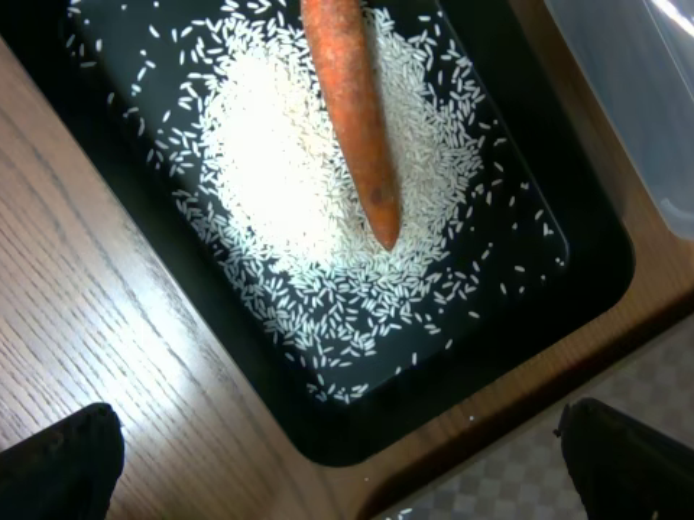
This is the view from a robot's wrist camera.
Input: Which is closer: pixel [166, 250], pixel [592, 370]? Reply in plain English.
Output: Out of pixel [166, 250] and pixel [592, 370], closest to the camera is pixel [166, 250].
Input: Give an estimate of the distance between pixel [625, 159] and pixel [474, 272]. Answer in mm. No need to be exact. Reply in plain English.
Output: distance from pixel [625, 159] to pixel [474, 272] is roughly 103 mm
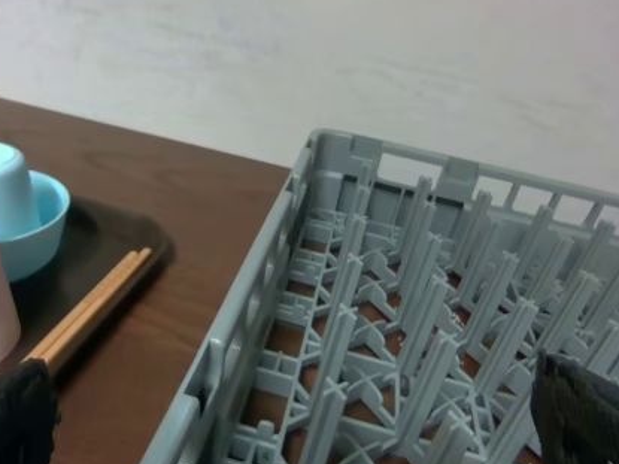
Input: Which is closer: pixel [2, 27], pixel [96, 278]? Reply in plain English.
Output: Out of pixel [2, 27] and pixel [96, 278], closest to the camera is pixel [96, 278].
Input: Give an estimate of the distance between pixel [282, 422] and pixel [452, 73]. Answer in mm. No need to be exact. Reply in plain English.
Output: distance from pixel [282, 422] to pixel [452, 73] is roughly 425 mm
